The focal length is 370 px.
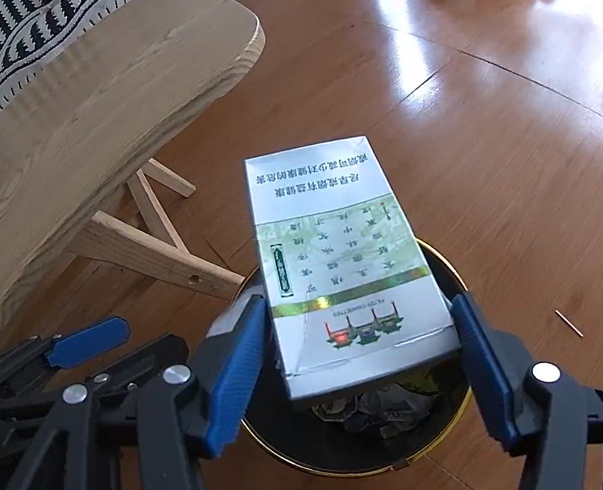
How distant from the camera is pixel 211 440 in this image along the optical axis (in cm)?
6.7

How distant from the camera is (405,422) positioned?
0.446 meters

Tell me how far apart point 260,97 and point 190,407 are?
1011 mm

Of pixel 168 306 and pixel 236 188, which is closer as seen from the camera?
pixel 168 306

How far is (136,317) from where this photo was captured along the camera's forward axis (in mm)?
743

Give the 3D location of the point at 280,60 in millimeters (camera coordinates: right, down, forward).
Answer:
(-82, -570, 1048)

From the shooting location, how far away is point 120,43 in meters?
0.391

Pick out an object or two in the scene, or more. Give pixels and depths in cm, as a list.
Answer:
- flat white-and-green printed cardboard carton (341,263): 12.5 cm

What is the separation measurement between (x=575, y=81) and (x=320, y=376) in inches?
39.50

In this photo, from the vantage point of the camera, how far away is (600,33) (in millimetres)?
735

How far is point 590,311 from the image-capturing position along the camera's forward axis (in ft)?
1.522

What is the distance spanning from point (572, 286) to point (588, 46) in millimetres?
801

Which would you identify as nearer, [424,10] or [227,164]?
[227,164]

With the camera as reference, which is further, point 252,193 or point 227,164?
point 227,164

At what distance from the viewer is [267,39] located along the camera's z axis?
1.144 m

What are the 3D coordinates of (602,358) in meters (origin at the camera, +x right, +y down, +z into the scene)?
(0.467, 0.200, 0.423)

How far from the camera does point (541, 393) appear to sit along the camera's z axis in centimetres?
6.3

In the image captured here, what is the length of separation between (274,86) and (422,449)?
967mm
